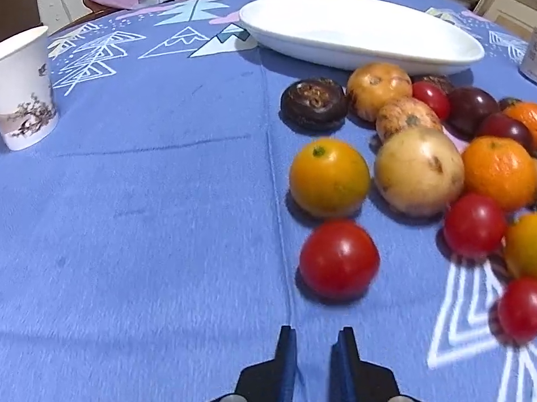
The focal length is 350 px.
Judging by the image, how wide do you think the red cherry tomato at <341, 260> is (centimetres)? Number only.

2.9

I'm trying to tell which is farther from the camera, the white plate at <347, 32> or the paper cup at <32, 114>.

white plate

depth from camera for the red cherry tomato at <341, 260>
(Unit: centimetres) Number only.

12.7

